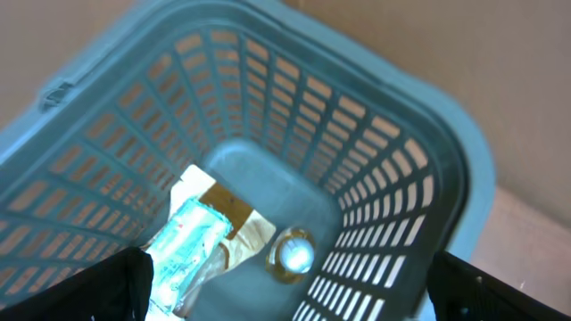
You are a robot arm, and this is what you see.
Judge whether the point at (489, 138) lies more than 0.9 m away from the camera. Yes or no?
No.
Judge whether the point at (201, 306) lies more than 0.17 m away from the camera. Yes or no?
Yes.
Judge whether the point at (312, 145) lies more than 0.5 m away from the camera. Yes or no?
No.
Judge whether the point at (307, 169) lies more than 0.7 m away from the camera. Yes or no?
No.
